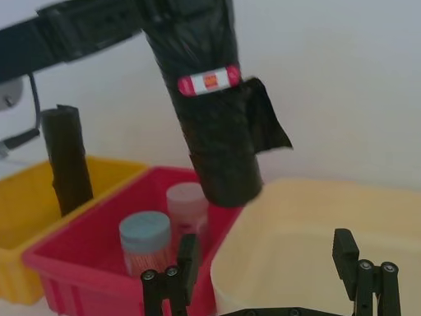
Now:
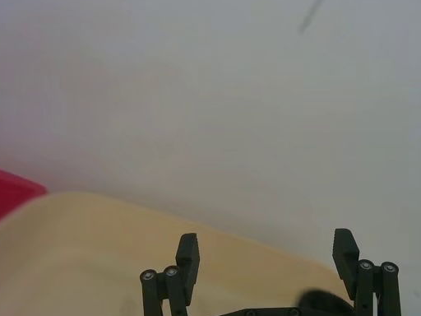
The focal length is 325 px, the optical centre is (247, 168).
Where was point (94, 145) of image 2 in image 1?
[304, 147]
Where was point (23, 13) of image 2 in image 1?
[250, 66]
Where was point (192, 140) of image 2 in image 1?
[383, 123]
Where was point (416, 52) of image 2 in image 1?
out of view
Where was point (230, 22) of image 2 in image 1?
[403, 23]
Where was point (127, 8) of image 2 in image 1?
[322, 39]
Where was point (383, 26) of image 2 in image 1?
out of view
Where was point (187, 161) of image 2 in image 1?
[380, 142]
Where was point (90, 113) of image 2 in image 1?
[299, 123]
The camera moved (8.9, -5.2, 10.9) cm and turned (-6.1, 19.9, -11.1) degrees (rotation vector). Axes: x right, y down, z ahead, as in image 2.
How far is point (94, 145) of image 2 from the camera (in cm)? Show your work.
Same point in image 1: (304, 147)
Lens distortion: small
Without the rotation = (304, 147) rotated by (6.1, -19.9, 11.1) degrees = (197, 112)
Shift in x = 197 - 94 = 103 px
Pixels from centre = 197 - 247 = -50 px
Depth = (focal length · move right - pixels from centre · move ahead) / shift = (325 · 8.9 - (-50) · 10.9) / 103 = (2892.5 - (-545)) / 103 = 3437.5 / 103 = 33.4 cm
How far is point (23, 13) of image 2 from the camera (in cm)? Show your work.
Same point in image 1: (250, 66)
Lens distortion: small
Without the rotation = (250, 66) rotated by (6.1, -19.9, 11.1) degrees = (157, 11)
Shift in x = 157 - 23 = 134 px
Pixels from centre = 157 - 247 = -90 px
Depth = (focal length · move right - pixels from centre · move ahead) / shift = (325 · 8.9 - (-90) · 10.9) / 134 = (2892.5 - (-981)) / 134 = 3873.5 / 134 = 28.9 cm
